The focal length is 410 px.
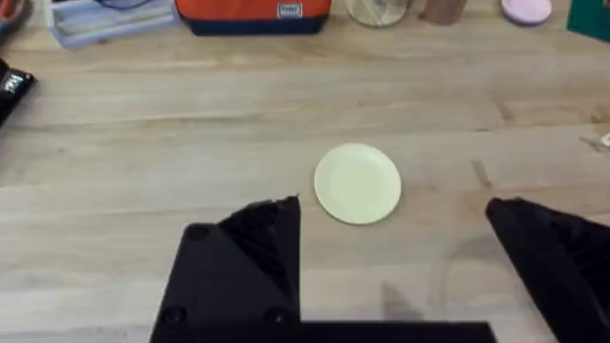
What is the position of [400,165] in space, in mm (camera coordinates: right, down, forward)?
(131, -8, 571)

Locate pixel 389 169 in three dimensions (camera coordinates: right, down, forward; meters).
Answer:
(0.114, -0.003, 0.562)

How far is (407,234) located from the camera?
0.531 metres

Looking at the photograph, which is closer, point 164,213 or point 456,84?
point 164,213

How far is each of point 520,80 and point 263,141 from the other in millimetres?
402

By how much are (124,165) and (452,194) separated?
0.440 meters

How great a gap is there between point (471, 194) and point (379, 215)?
0.132 metres

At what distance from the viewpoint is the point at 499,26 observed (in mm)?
683

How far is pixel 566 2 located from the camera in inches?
27.98

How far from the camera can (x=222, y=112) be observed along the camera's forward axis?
597mm

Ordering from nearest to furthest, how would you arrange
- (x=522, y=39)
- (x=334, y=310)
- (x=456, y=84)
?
(x=334, y=310)
(x=456, y=84)
(x=522, y=39)

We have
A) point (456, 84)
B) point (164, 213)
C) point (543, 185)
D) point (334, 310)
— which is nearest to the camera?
point (334, 310)

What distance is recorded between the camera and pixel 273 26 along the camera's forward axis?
2.126 ft

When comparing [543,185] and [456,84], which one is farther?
[456,84]

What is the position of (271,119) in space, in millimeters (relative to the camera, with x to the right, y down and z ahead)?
(-47, -75, 595)

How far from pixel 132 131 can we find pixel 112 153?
0.134ft

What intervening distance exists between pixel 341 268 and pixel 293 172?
0.465 ft

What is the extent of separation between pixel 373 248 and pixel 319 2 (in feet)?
1.221

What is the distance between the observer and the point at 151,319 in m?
0.477

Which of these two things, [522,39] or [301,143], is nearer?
[301,143]

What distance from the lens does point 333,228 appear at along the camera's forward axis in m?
0.531

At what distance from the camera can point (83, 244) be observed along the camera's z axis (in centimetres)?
51.1

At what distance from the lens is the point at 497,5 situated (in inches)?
27.69
